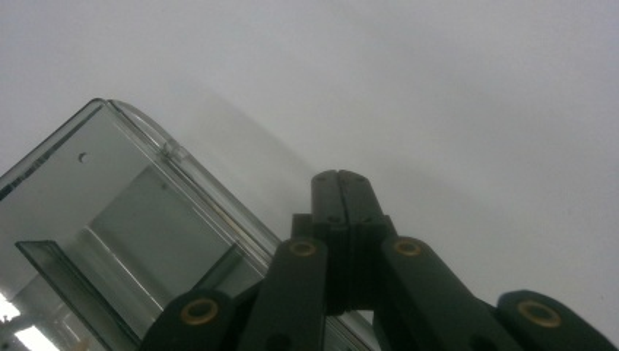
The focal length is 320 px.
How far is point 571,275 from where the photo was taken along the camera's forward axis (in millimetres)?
136

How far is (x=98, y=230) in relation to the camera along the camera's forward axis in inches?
5.26

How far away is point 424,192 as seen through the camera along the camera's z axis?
5.71 inches

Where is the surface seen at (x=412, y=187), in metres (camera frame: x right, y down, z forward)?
(0.047, 0.006, 0.146)

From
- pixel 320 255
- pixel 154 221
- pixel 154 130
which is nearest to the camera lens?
pixel 320 255

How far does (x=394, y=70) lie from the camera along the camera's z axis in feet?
0.518

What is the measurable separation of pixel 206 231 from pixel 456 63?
0.143m

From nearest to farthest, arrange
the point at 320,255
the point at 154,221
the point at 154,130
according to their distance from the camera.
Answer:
the point at 320,255, the point at 154,221, the point at 154,130

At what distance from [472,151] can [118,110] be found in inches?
6.79

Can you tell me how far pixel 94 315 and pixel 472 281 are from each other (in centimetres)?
15.4

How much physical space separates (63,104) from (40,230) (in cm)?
6.4

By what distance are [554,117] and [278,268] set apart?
15.8 cm

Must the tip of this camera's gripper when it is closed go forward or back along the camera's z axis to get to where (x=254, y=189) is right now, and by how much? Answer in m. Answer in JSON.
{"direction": "forward", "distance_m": 0.034}

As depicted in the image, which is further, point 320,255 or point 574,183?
point 574,183

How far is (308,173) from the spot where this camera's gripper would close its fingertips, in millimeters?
37

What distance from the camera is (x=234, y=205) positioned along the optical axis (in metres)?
0.145

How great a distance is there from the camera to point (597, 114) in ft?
0.495

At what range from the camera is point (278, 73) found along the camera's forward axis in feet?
0.522

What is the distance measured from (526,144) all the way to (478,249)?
56mm

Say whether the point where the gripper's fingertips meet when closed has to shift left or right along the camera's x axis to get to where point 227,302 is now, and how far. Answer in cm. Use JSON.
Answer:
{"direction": "left", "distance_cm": 2.4}

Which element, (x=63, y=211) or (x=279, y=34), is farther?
(x=279, y=34)

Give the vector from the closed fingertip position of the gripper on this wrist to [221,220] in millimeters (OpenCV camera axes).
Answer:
(-46, 12, 20)

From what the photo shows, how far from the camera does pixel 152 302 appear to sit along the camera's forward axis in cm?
12.3

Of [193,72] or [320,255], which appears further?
[193,72]

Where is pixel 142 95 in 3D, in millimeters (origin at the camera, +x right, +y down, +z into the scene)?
(-84, -40, 158)

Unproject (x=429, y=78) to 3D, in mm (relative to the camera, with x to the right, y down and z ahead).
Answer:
(60, -48, 157)

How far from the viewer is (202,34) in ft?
0.540
